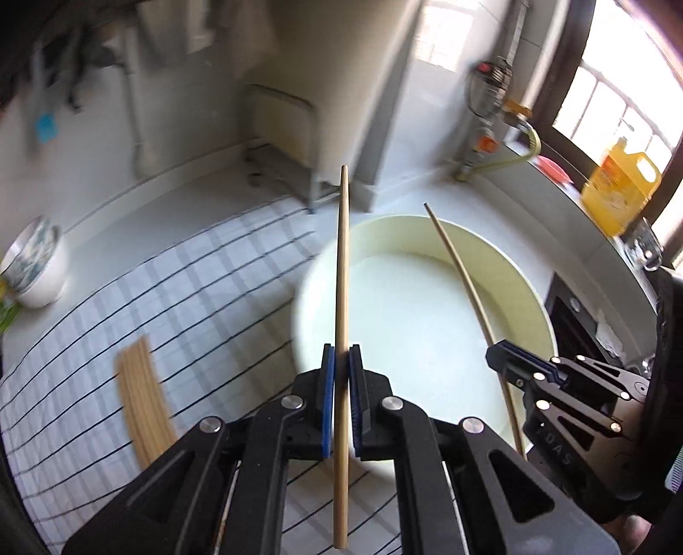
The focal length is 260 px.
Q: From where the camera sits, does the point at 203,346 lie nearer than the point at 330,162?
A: yes
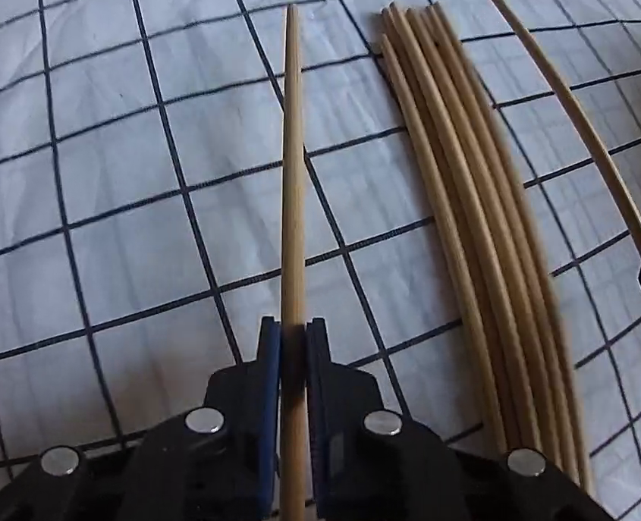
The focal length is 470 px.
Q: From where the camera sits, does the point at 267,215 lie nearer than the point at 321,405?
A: no
